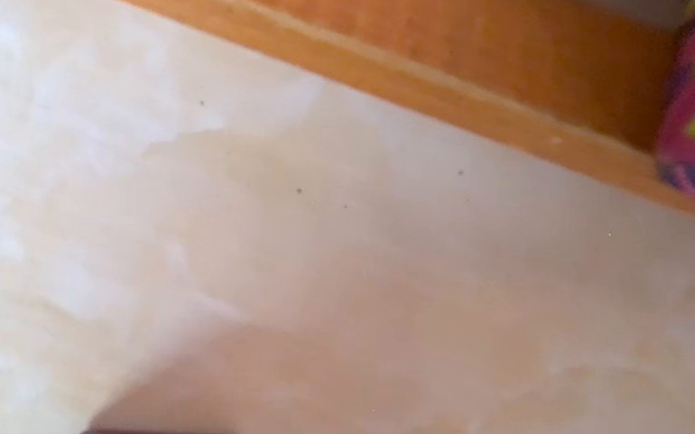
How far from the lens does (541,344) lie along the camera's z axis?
11.9 centimetres

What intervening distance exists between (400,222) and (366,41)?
3.6 cm

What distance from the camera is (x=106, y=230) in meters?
0.10

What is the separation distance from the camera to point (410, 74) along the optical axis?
8.7 centimetres

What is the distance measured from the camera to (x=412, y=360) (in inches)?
4.40

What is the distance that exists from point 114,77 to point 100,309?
38 mm

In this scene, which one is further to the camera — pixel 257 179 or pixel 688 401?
pixel 688 401

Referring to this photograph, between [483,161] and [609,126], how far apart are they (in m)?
0.03

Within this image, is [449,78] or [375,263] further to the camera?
[375,263]

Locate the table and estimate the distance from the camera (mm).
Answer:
(30, 194), 93 mm

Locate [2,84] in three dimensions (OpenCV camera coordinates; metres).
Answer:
(-0.058, -0.022, 0.093)

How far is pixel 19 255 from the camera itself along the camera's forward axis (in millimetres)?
92

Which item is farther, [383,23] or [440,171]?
[440,171]

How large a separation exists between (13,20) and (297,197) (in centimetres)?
5.7

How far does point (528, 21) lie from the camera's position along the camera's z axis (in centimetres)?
9.4

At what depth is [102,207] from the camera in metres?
0.10

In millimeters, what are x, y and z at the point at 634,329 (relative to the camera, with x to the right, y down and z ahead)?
(46, 18, 124)

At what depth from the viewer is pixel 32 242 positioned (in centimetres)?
9.3
